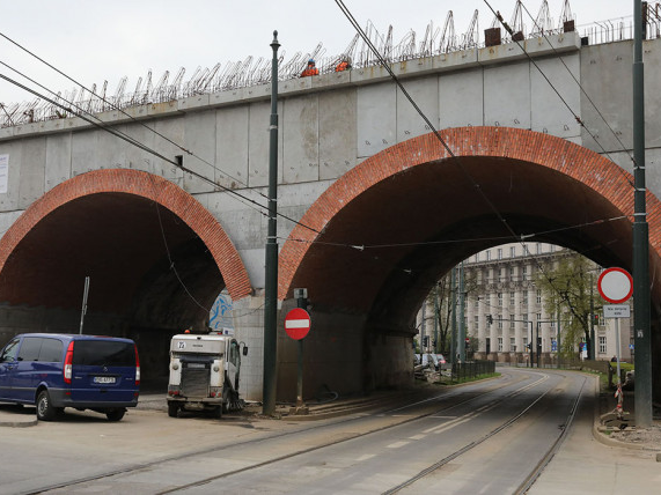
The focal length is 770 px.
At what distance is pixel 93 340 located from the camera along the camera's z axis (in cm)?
1573

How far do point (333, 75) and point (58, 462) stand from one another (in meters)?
12.9

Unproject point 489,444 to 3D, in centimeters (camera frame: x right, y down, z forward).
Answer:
(289, 360, 1401)

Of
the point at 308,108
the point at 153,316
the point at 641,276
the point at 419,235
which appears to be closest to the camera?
the point at 641,276

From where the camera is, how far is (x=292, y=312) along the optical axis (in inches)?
702

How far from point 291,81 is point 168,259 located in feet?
43.3

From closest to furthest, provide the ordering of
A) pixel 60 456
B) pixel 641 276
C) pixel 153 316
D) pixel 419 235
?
pixel 60 456 → pixel 641 276 → pixel 419 235 → pixel 153 316

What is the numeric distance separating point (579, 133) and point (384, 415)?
8520 millimetres

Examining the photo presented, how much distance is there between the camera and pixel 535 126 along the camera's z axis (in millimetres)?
17604

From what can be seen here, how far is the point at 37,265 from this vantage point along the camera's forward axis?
25670 mm

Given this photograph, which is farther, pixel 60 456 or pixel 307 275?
pixel 307 275

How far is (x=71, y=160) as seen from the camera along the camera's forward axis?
2388 cm

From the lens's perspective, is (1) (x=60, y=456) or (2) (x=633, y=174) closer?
(1) (x=60, y=456)

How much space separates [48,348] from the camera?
51.6 feet

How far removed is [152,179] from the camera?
22.1 meters

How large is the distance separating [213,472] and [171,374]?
8109 mm

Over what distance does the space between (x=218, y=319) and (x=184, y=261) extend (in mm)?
11275

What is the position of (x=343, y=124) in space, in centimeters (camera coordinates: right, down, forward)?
(33, -321, 1998)

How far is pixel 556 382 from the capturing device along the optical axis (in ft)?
153

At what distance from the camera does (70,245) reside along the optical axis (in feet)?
85.4

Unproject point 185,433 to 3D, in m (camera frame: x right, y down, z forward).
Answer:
(-2.69, 3.46, 14.32)

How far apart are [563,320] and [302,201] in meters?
44.6

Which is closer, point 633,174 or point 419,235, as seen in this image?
point 633,174
